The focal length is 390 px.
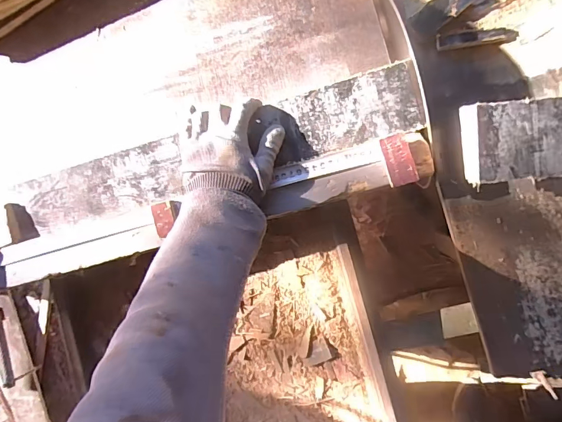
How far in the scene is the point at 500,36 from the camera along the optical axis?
19.26 inches

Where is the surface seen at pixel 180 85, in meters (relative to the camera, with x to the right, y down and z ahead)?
(-0.147, -0.183, 0.567)

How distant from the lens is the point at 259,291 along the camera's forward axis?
61.7cm

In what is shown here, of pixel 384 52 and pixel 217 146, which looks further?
pixel 384 52

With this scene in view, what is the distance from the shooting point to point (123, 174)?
1.762 feet

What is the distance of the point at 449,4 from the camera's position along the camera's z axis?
0.49 m

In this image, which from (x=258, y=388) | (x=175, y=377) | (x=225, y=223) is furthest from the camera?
(x=258, y=388)

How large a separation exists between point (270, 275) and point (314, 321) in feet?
0.32

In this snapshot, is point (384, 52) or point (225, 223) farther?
point (384, 52)

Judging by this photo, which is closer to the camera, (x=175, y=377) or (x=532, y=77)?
(x=175, y=377)

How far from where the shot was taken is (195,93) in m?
0.56

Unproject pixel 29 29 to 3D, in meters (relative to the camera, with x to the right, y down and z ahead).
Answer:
(-0.393, -0.283, 0.603)

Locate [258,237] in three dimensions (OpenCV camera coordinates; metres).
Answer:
(-0.026, 0.030, 0.445)

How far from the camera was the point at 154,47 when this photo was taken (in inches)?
22.55

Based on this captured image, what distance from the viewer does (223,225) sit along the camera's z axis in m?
0.41

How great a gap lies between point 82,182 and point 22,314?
103.7cm

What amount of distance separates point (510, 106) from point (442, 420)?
110.0 cm

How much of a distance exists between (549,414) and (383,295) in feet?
2.13

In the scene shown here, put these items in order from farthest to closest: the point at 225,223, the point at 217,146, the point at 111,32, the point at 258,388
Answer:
1. the point at 258,388
2. the point at 111,32
3. the point at 217,146
4. the point at 225,223

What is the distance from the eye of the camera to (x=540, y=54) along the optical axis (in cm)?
49.1

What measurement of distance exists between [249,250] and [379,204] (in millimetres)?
565

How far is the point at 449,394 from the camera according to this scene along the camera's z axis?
1191 mm

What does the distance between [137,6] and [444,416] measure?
4.307ft
